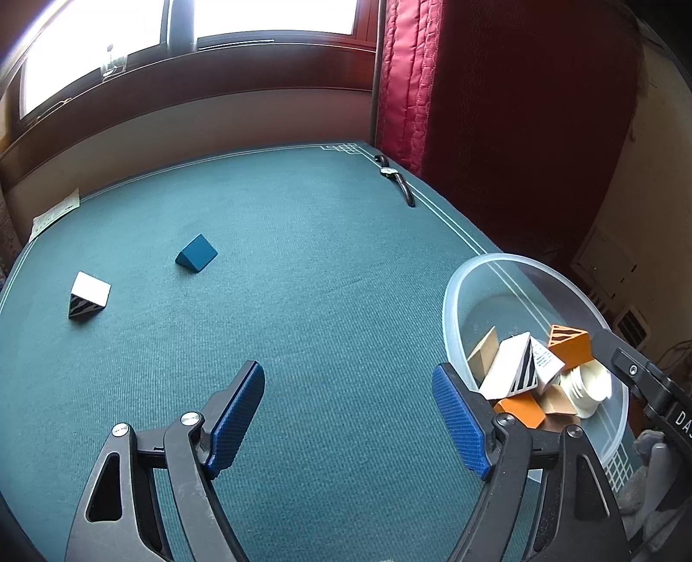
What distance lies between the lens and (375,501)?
0.400 ft

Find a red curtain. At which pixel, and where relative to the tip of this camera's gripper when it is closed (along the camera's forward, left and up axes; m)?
(411, 87), offset (0.224, -0.115, 0.397)

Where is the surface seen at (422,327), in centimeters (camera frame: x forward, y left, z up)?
(21.4, -6.4, -2.9)

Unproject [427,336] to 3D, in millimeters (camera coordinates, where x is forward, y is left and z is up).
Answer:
(208, -66, -36)

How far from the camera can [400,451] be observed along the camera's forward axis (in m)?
0.145

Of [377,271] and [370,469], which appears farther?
[377,271]

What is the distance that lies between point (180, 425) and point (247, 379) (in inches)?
1.43

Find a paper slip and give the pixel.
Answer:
[54,212]

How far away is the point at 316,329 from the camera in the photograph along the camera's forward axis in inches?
7.93

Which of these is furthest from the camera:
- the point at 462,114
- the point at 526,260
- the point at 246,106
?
the point at 246,106

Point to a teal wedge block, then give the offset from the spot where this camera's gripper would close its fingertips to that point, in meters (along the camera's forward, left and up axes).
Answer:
(197, 253), offset (0.095, 0.143, 0.073)

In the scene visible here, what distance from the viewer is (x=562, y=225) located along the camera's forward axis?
33.30 inches

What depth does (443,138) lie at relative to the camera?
385mm

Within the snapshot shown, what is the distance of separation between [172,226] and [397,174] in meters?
0.329

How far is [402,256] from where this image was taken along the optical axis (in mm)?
272

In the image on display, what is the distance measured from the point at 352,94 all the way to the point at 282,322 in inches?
22.41

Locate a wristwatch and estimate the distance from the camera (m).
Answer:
(396, 177), 0.378 m

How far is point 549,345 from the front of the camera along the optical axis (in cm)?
18.8

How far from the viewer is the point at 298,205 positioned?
12.57 inches

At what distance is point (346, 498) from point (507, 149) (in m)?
0.645

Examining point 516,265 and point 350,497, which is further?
point 516,265
